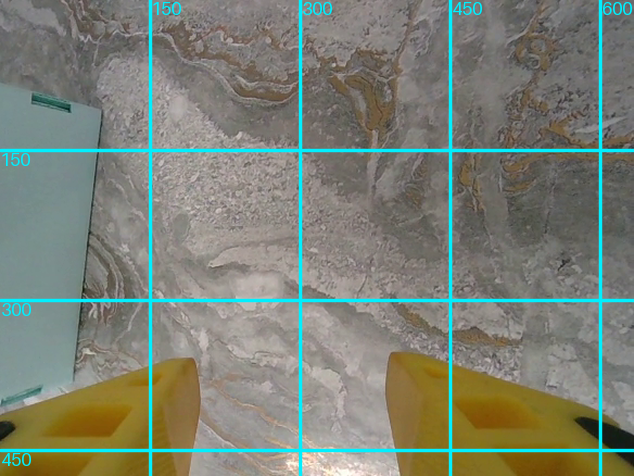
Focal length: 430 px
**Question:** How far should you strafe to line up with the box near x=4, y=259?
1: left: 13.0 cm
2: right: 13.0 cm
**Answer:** 1

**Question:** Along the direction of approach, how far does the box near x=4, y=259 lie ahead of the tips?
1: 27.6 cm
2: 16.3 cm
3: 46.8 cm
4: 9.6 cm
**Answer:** 4

